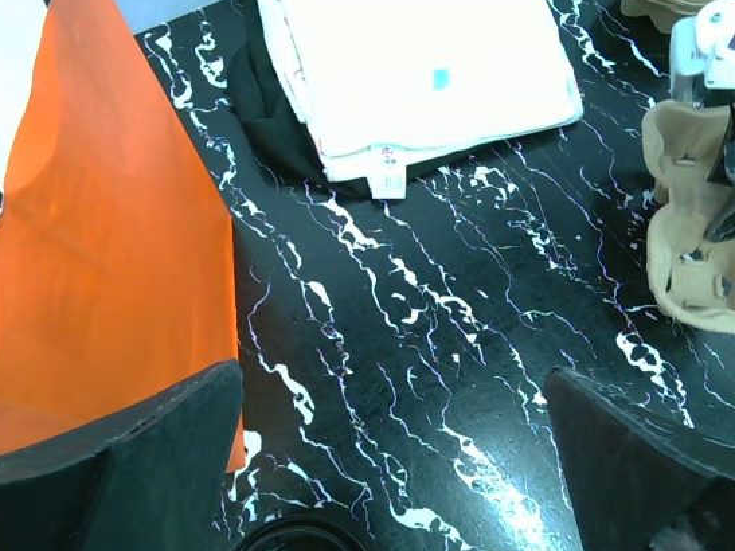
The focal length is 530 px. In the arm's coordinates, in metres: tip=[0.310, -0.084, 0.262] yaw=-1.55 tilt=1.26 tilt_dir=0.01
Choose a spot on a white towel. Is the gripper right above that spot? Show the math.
White towel: at (426, 70)
Spot straight below the gripper: (390, 470)
Offset right in the picture ≈ 0.025 m
Offset up in the picture ≈ 0.344 m
Picture right, in the arm's axes = (cos(yaw), sin(yaw)) = (cos(-1.55), sin(-1.55)) = (0.021, -1.000)
Picture up, in the arm's axes = (-sin(yaw), cos(yaw)) = (1.000, 0.021)
Move = offset right · picture right + offset up · picture up = 0.025 · (0.021, -1.000) + 0.344 · (1.000, 0.021) = (0.345, -0.018) m
Goal = tip + move = (0.310, -0.084) + (0.345, -0.018) = (0.655, -0.102) m
Distance to move = √(0.345² + (-0.018)²) = 0.345 m
Lined up (within 0.02 m)? 0.345 ≥ 0.02, so no
